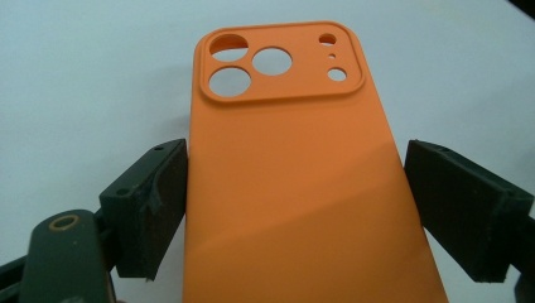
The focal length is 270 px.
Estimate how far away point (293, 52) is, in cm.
10.4
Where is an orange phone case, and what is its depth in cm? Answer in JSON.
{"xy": [305, 231], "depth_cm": 7.5}
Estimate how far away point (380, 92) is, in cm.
19.8
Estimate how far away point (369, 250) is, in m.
0.073
